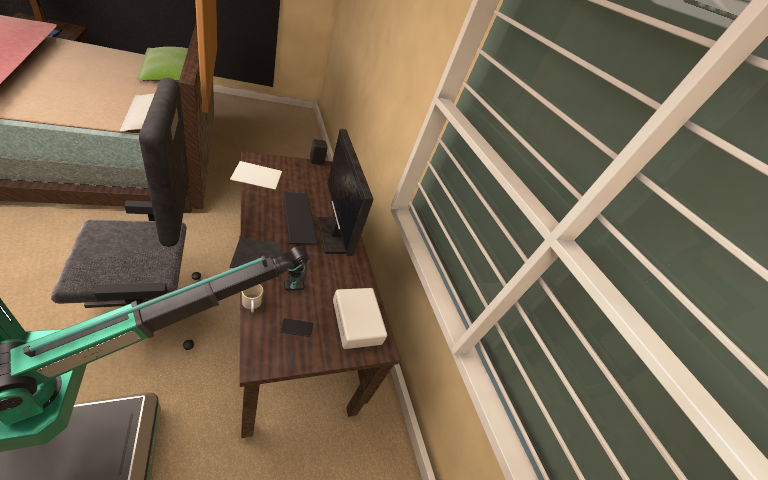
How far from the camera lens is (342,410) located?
2087mm

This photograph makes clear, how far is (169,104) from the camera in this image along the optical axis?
4.418 feet

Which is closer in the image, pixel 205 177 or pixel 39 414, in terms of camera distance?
pixel 39 414

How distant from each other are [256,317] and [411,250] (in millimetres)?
868

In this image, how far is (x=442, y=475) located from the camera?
1.883 metres

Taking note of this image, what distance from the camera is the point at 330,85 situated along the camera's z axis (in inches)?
170.38

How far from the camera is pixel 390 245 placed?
256.6 centimetres

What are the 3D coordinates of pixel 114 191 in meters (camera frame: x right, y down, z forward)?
(-2.014, -0.363, 2.532)

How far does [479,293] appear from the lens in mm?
1445

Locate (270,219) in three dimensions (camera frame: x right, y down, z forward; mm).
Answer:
(-667, -120, 1991)

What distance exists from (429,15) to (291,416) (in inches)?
100.53

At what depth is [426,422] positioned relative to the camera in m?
2.048

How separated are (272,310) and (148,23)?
13.234 feet

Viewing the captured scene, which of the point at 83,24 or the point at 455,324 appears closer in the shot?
the point at 455,324

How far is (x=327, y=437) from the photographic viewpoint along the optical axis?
6.421 feet

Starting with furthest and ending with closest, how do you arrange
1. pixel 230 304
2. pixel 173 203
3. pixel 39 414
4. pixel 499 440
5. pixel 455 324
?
pixel 230 304 → pixel 455 324 → pixel 173 203 → pixel 499 440 → pixel 39 414

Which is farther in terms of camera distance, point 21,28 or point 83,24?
point 83,24

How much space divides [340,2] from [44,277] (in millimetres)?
3876

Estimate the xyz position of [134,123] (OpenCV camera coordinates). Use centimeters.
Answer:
(-175.8, -82.1, 238.7)

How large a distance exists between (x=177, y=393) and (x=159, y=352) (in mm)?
288

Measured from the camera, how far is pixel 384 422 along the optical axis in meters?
2.111

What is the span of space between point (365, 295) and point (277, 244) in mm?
583

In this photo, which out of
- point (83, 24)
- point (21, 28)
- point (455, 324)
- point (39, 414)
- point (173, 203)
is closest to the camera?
point (39, 414)
